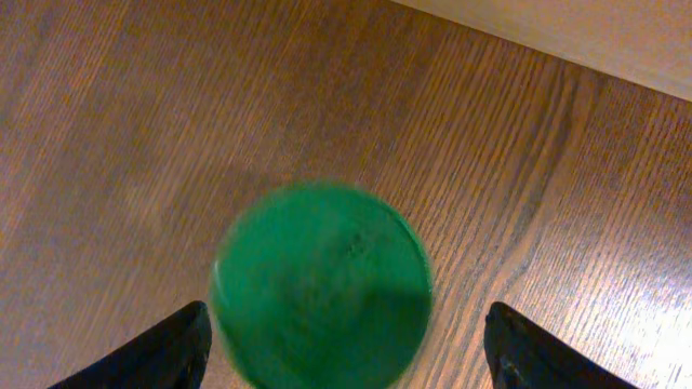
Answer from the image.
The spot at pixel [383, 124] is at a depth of 7.6 inches.
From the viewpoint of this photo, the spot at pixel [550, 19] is 7.4 inches away.
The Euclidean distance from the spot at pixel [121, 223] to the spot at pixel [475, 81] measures 8.7 inches.
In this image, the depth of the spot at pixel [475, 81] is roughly 7.5 inches.
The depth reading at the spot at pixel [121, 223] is 8.2 inches.
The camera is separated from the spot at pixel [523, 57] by 7.4 inches.
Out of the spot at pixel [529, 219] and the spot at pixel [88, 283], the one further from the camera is the spot at pixel [88, 283].
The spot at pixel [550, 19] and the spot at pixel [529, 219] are 4.3 inches apart.
